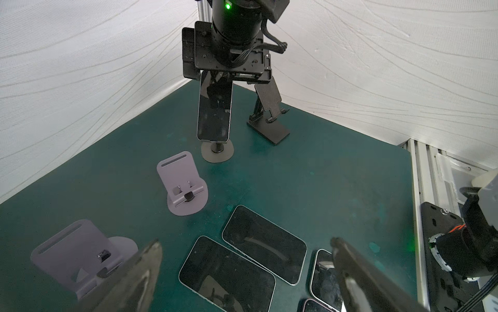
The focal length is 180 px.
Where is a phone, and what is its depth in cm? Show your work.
Pixel: (270, 246)
Opposite edges: (228, 221), (302, 266)
Size in the image = √((302 - 228)² + (266 - 221)²) = 87 px
Actual size ≈ 14.8 cm
Distance = focal length × actual size / size in the image = 180 × 14.8 / 87 = 30.6 cm
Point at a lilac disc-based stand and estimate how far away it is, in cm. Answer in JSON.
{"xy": [185, 186], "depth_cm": 31.9}
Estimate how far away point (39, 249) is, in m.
0.197
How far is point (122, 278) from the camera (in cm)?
6.6
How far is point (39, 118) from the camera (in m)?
0.347
